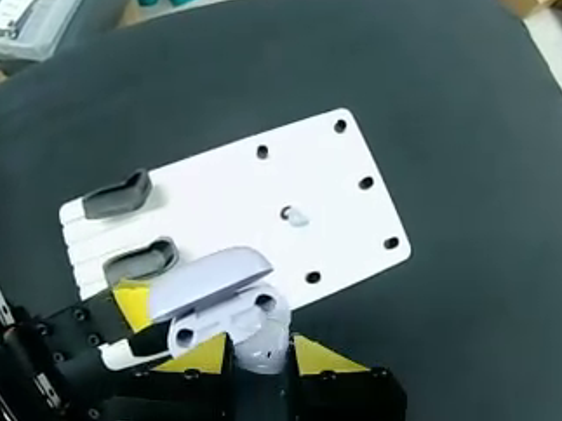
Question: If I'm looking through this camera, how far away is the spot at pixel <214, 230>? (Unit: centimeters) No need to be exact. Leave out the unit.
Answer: 31

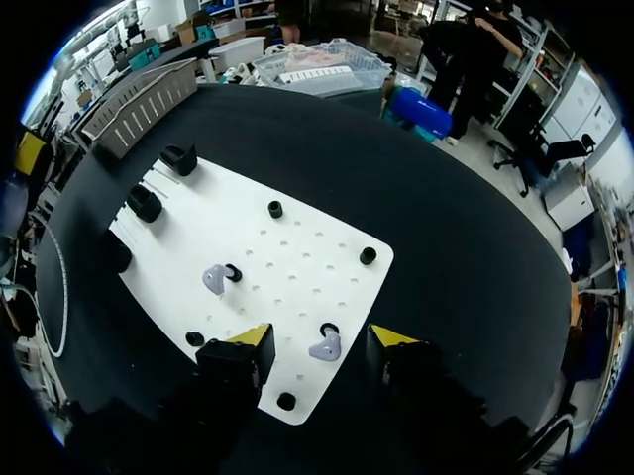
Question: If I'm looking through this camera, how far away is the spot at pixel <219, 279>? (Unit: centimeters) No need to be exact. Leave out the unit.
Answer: 12

